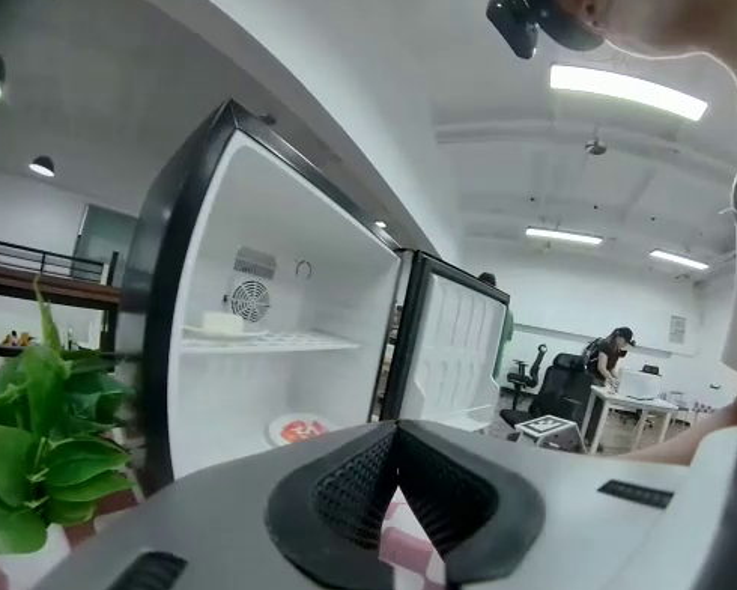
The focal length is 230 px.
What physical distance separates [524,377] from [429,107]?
14.037 feet

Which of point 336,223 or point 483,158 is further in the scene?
point 483,158

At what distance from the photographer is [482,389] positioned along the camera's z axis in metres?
0.599

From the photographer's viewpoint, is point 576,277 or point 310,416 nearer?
point 310,416

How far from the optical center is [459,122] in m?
2.241

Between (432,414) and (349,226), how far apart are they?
47.6 cm

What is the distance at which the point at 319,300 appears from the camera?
55.4 centimetres

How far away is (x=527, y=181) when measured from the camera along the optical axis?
2.682 metres

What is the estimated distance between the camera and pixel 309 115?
3.808 feet

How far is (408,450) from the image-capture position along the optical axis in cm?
8.3

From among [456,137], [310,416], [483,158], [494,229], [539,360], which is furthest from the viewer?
[494,229]

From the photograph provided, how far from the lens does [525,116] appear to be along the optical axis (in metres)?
1.784

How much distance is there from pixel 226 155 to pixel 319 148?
3.292 meters

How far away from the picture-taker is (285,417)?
1.486 ft

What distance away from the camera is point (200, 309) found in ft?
1.116

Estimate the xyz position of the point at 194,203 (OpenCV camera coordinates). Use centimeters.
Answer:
(-13.5, -7.1, 15.2)

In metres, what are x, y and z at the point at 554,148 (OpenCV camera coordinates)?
(2.142, -1.821, 1.952)

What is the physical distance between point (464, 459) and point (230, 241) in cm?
44.1

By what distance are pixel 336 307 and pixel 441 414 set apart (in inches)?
15.27

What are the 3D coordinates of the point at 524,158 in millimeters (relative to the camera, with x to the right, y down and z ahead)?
(1950, -1817, 2323)

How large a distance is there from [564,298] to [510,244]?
154.7 cm

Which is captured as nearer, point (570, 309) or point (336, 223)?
point (336, 223)

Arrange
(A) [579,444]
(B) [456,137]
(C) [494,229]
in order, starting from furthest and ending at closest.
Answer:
(C) [494,229]
(B) [456,137]
(A) [579,444]
